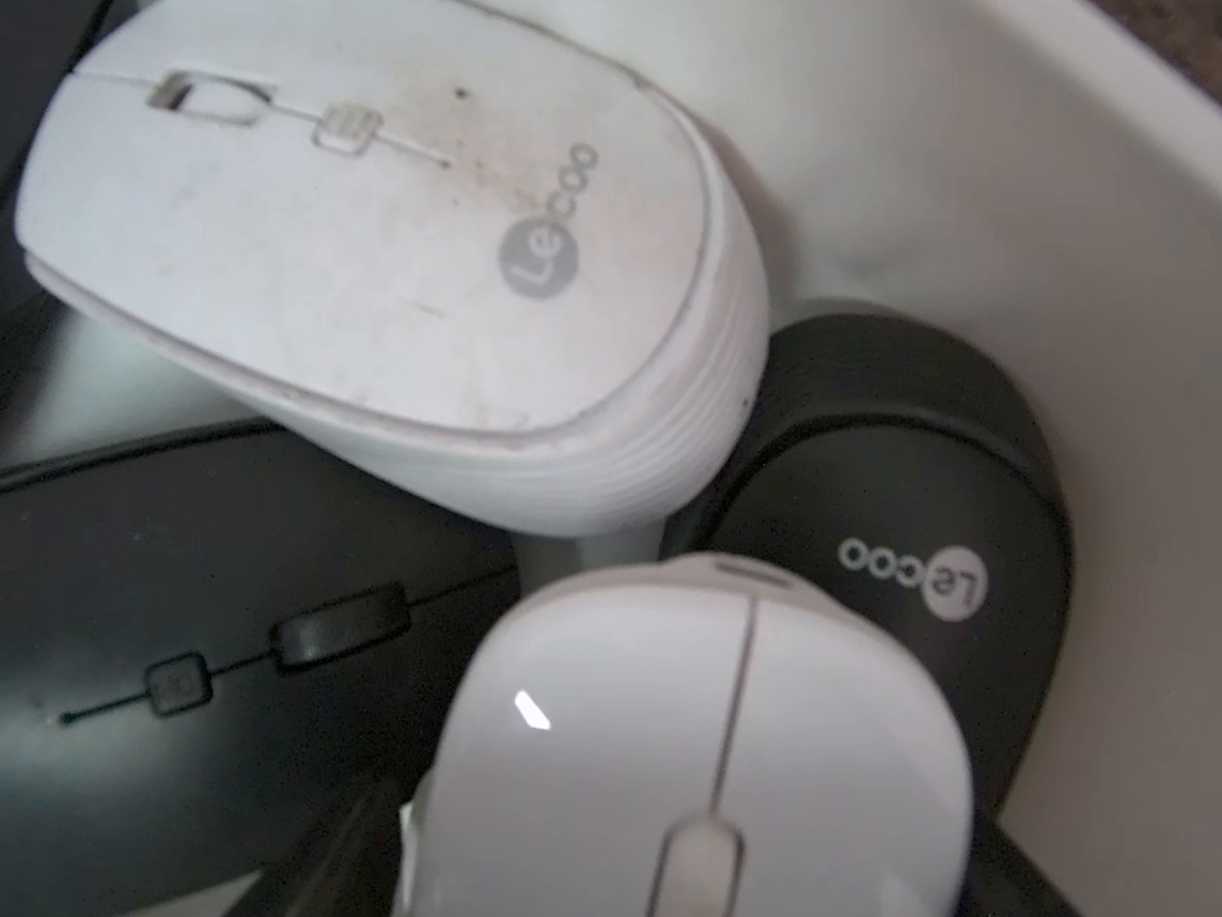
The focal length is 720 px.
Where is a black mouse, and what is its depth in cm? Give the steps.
Pixel: (94, 675)
Edge pixels: (101, 452), (199, 888)
Size in pixels = √((199 − 101)² + (888 − 452)²) = 447 px
Real size ≈ 5.5 cm
Depth = focal length × real size ÷ size in pixels = 720 × 5.5 ÷ 447 = 8.9 cm
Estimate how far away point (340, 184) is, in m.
0.082
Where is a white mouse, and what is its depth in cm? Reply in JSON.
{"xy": [393, 212], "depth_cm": 8.1}
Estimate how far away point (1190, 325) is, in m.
0.077
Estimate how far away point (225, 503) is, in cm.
9.3
